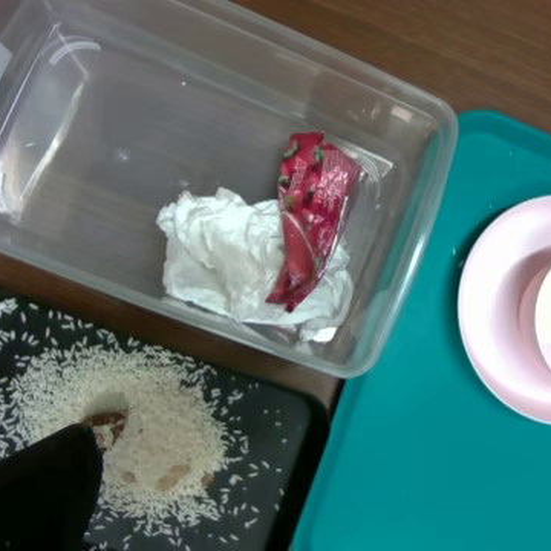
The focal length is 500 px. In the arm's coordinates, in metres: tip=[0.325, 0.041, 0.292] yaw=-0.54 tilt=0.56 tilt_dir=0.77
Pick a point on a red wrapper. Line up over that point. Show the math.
Red wrapper: pixel (319, 170)
Spot straight below the gripper: (280, 359)
Error right in the picture ≈ 0.026 m
Error up in the picture ≈ 0.132 m
Picture right, in the arm's axes = (cos(yaw), sin(yaw)) = (cos(-0.54), sin(-0.54)) = (0.858, -0.514)
Picture up, in the arm's axes = (-sin(yaw), cos(yaw)) = (0.514, 0.858)
Move = error right * picture right + error up * picture up = 0.026 * (0.858, -0.514) + 0.132 * (0.514, 0.858) = (0.090, 0.100) m
Goal = tip + move = (0.325, 0.041) + (0.090, 0.100) = (0.415, 0.141) m
Distance to move = sqrt(0.090^2 + 0.100^2) = 0.135 m
Lined up before the move (within 0.02 m)? 0.135 >= 0.02, so no
